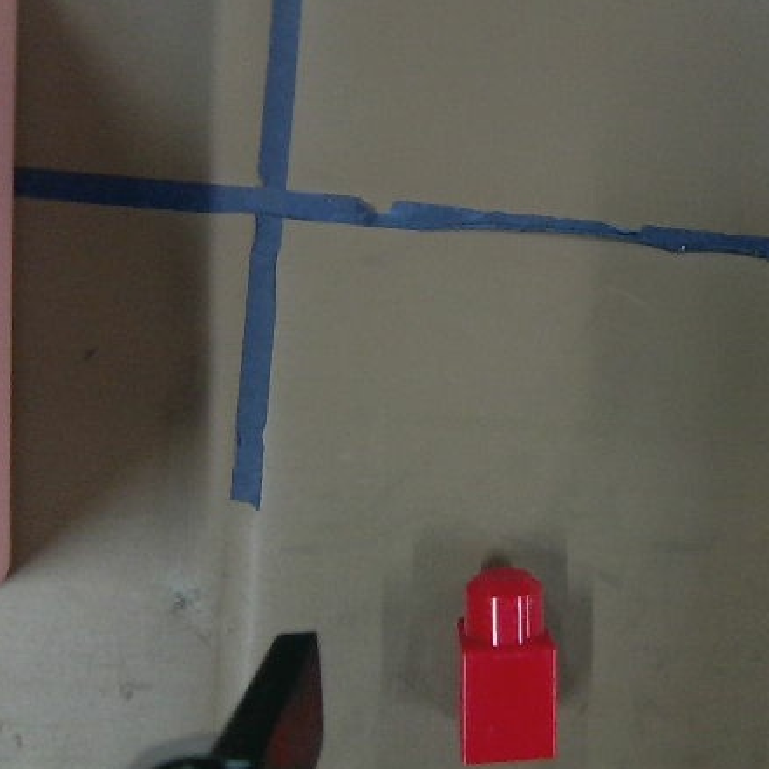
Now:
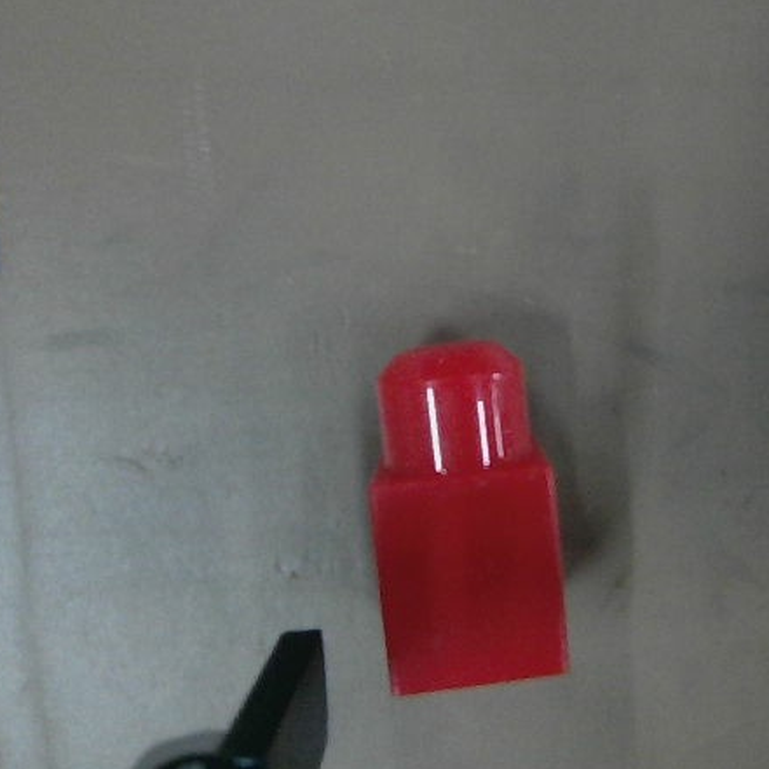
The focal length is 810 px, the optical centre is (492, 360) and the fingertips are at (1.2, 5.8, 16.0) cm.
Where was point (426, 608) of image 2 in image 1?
[485, 719]
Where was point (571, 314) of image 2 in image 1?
[568, 554]
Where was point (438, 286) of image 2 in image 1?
[497, 533]
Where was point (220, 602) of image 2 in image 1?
[355, 704]
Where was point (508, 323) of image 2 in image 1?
[533, 557]
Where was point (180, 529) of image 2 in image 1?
[339, 661]
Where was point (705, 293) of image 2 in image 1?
[642, 548]
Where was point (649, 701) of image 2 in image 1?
out of view
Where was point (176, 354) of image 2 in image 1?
[349, 561]
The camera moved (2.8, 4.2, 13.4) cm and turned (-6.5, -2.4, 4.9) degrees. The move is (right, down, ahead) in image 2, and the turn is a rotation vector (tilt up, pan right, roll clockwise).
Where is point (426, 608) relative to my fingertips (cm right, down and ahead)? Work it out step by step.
Match in image 1: (485, 719)
Lens distortion: small
Without the rotation = (485, 719) rotated by (6.5, 2.4, -4.9) degrees = (544, 612)
Parallax in x = 544 - 426 = 118 px
Pixels from centre = 544 - 492 = 52 px
Depth = (focal length · move right - pixels from centre · move ahead) / parallax = (810 · 2.8 - 52 · 13.4) / 118 = (2268 - 696.8) / 118 = 1571.2 / 118 = 13.3 cm
Right of the camera = (x - centre x) · depth / focal length = (426 - 492) · 13.3 / 810 = -1.1 cm
Down from the camera = (y - centre y) · depth / focal length = (608 - 360) · 13.3 / 810 = 4.1 cm
Offset = (right, down, depth) - fingertips = (-1.1, 4.1, 13.3) - (1.2, 5.8, 16.0) = (-2.3, -1.7, -2.7) cm
Between the fingers? no
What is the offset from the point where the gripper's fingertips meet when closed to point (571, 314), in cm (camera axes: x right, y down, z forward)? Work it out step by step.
Match in image 1: (568, 554)
Lens distortion: small
Without the rotation = (568, 554) rotated by (6.5, 2.4, -4.9) degrees = (613, 451)
Parallax in y = 451 - 314 = 137 px
Pixels from centre = 451 - 360 = 91 px
Depth = (focal length · move down - pixels from centre · move ahead) / parallax = (810 · 4.2 - 91 · 13.4) / 137 = (3402 - 1219.4) / 137 = 2182.6 / 137 = 15.9 cm
Right of the camera = (x - centre x) · depth / focal length = (571 - 492) · 15.9 / 810 = 1.6 cm
Down from the camera = (y - centre y) · depth / focal length = (314 - 360) · 15.9 / 810 = -0.9 cm
Offset = (right, down, depth) - fingertips = (1.6, -0.9, 15.9) - (1.2, 5.8, 16.0) = (0.4, -6.7, -0.1) cm
Between the fingers? no
